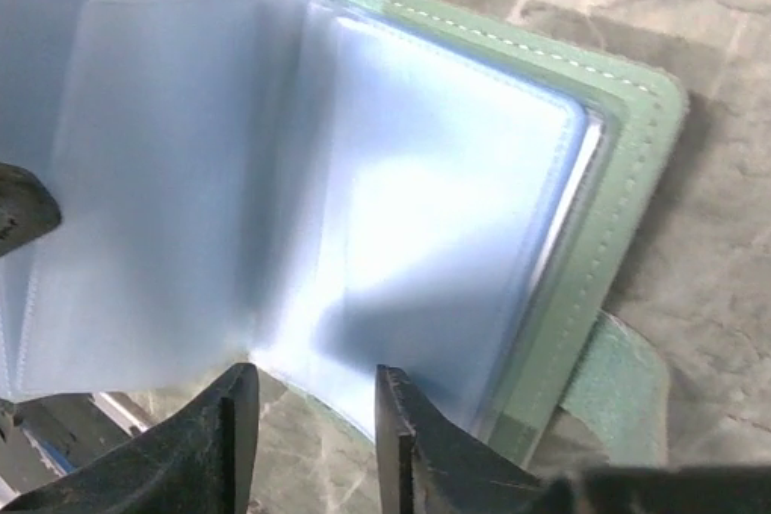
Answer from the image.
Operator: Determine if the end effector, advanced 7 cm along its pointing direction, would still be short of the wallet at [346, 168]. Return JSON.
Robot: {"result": false}
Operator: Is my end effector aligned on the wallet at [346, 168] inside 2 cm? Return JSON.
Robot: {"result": false}
